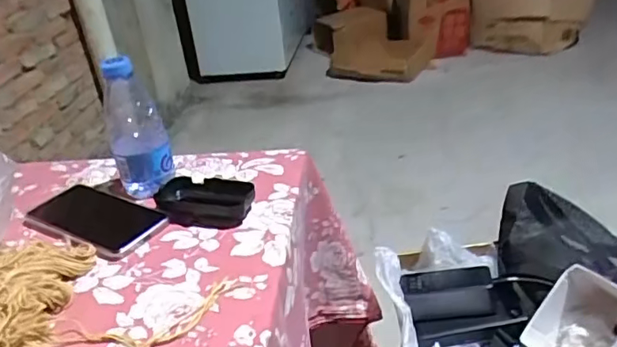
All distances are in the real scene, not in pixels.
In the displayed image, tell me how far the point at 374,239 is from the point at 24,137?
1434mm

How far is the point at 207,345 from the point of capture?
1.442 ft

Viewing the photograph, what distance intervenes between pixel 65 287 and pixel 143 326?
0.10 m

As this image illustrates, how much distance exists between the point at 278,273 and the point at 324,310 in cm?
31.3

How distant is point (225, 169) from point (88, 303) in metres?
0.26

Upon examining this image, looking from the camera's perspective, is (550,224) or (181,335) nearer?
(181,335)

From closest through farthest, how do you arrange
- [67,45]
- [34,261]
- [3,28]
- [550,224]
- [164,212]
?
1. [34,261]
2. [164,212]
3. [550,224]
4. [3,28]
5. [67,45]

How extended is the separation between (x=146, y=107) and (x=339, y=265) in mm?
339

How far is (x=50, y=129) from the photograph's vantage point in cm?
227.7

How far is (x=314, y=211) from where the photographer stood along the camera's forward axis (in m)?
0.74

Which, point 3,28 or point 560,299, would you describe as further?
point 3,28

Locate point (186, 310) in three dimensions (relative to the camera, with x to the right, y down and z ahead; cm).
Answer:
(-10.7, 12.0, 47.6)

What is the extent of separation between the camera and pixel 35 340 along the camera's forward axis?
452 mm

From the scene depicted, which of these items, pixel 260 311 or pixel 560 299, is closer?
pixel 260 311

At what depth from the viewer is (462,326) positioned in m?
0.76

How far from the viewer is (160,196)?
2.064 feet

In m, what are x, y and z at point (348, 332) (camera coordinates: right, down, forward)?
(0.060, 0.240, 0.826)

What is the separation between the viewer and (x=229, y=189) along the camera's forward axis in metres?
0.62

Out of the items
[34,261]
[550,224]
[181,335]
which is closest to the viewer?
[181,335]

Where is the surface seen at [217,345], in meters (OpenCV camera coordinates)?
(-0.073, 0.138, 0.437)

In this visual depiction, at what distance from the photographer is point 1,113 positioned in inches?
80.40

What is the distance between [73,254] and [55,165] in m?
0.27

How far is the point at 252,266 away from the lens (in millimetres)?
521
